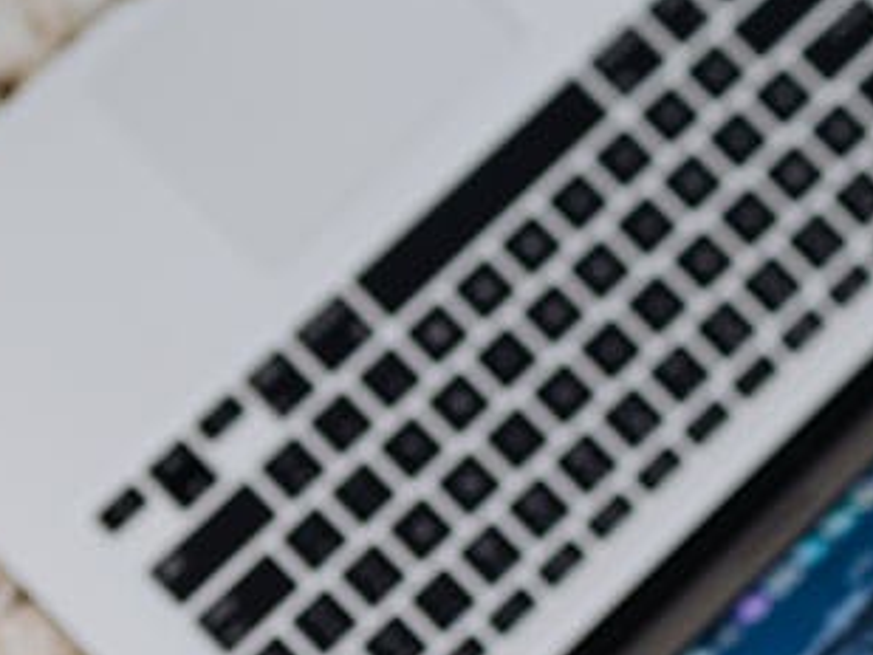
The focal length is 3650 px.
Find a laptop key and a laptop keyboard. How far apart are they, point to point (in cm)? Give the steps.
Laptop key: at (481, 196), depth ≈ 111.0 cm
Laptop keyboard: at (552, 340), depth ≈ 110.3 cm
Gap in the image plane ≈ 4.8 cm
Depth gap = 111.0 - 110.3 = 0.7 cm
Straight-line distance = √(gap in the image plane² + depth gap²) = √(4.8² + 0.7²) = 4.9 cm
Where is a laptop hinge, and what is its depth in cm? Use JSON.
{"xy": [730, 515], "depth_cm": 110.3}
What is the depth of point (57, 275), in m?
1.103
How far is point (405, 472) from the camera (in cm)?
109.1
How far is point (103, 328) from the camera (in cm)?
109.7
